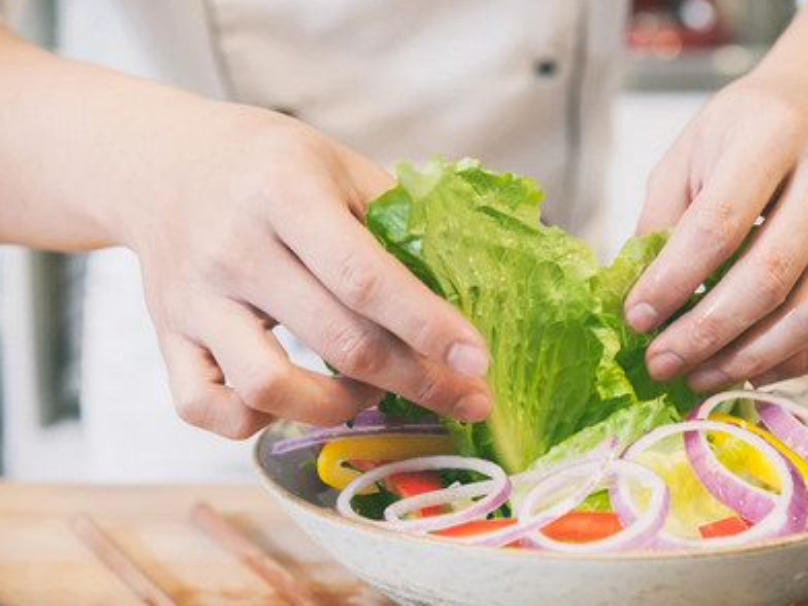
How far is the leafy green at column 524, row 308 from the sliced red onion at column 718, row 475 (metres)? 0.090m
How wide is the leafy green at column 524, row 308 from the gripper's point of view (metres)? 0.114m
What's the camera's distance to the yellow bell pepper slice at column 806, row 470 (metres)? 0.538m
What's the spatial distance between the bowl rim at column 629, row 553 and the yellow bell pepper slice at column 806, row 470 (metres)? 0.099m
